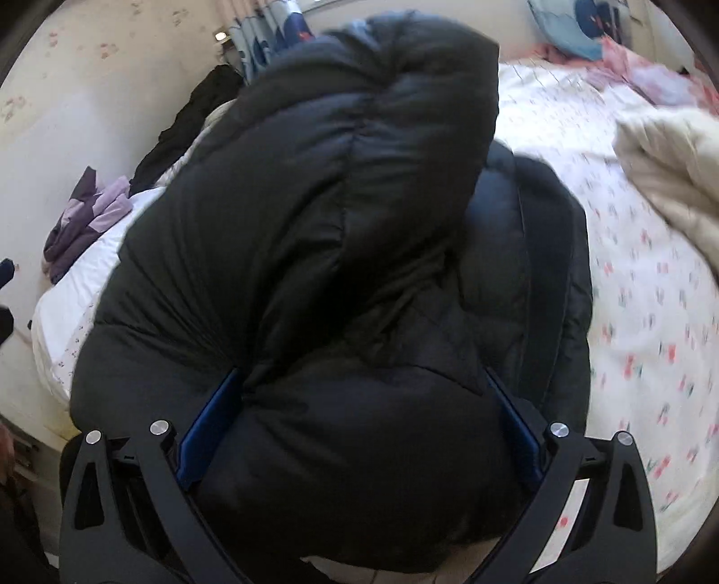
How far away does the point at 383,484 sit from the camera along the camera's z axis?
2.55 inches

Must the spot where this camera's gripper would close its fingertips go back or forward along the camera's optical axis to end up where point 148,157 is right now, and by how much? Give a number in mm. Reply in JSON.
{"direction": "forward", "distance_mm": 580}

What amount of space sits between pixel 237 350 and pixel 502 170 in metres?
0.185

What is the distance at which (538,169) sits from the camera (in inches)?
6.16

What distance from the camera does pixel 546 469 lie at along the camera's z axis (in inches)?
1.96

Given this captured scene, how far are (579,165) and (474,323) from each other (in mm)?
291

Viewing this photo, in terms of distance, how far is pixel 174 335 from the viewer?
0.105 metres

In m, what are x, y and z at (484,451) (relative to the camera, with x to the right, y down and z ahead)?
(0.040, 0.050, 0.070)

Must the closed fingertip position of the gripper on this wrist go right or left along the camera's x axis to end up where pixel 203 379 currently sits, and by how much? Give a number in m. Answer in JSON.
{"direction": "left", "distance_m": 0.066}

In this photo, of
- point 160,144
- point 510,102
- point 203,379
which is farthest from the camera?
point 160,144

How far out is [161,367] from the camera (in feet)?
0.316

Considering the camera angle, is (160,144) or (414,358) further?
(160,144)

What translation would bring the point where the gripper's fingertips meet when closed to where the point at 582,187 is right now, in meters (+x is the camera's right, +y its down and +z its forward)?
(0.226, -0.143, 0.068)

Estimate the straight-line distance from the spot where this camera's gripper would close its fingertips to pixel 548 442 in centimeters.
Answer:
9.0

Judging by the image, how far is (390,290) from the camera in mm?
103

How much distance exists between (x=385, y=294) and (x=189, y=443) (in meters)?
0.084

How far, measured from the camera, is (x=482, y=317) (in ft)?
0.348

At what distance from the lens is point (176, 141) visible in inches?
28.78

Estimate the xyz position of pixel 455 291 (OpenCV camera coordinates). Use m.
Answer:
(0.040, 0.000, 0.109)

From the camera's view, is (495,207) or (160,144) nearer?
(495,207)

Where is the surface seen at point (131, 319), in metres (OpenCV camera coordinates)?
(-0.115, 0.014, 0.104)

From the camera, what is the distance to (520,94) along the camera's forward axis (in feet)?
1.384

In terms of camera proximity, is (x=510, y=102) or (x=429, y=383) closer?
(x=429, y=383)

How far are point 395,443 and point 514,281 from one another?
0.085 meters

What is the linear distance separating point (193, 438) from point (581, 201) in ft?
1.036

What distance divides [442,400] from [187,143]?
108.9cm

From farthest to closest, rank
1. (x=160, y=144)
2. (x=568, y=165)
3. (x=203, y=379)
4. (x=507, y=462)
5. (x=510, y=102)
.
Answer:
(x=160, y=144), (x=510, y=102), (x=568, y=165), (x=203, y=379), (x=507, y=462)
